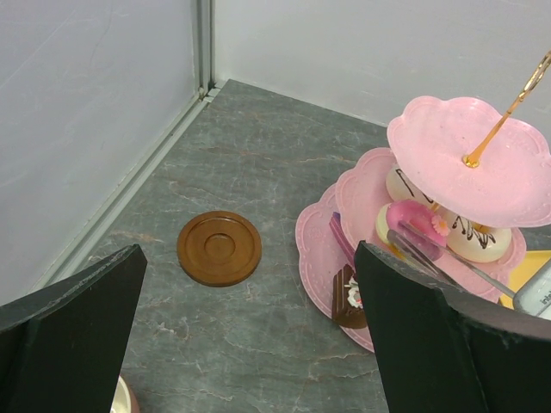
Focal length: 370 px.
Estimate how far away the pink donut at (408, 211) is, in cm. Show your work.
Physical span ~ 6.7 cm
Edges: (390, 204), (444, 245)
Span in pixels = sqrt((444 - 390)**2 + (245 - 204)**2) = 68 px
Depth = focal length * physical span / span in pixels = 370 * 6.7 / 68 = 36.5 cm
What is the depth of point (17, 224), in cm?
42.6
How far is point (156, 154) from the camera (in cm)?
64.2
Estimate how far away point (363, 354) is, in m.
0.424
